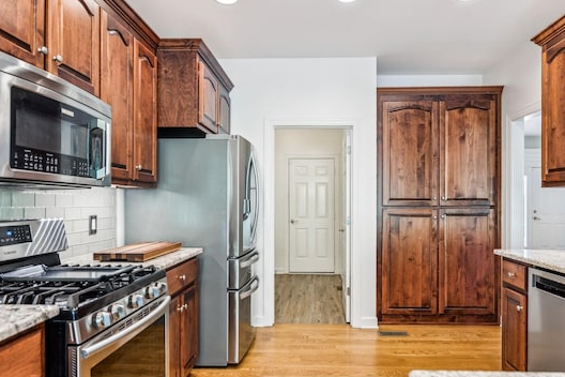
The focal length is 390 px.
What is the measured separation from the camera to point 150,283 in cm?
184

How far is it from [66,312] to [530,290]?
228cm

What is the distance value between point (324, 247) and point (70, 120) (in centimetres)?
520

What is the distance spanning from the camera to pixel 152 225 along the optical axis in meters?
2.87

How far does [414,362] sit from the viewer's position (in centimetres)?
285

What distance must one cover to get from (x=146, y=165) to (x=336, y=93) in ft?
6.55

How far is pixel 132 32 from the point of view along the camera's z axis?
2.51 meters

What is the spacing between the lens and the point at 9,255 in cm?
178

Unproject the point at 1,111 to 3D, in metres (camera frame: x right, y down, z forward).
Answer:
(-0.93, -0.25, 1.36)

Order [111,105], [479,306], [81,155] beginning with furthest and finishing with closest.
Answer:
1. [479,306]
2. [111,105]
3. [81,155]

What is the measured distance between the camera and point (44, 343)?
1.25 meters

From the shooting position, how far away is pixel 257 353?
3.07 metres

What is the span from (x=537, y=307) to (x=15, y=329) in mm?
2377

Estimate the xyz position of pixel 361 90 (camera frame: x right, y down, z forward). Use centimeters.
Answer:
(76, -94, 379)

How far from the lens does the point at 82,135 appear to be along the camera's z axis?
181cm

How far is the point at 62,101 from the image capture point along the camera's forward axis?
1661 mm

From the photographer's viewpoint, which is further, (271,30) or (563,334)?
(271,30)

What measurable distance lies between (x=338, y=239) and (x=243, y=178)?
3735 mm

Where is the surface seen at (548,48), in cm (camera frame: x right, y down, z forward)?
(169, -89, 244)

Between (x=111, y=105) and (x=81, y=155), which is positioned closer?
(x=81, y=155)

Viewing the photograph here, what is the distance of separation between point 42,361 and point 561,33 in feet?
9.91

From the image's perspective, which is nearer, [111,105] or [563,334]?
[563,334]

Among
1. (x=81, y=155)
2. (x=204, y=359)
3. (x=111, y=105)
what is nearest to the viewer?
(x=81, y=155)
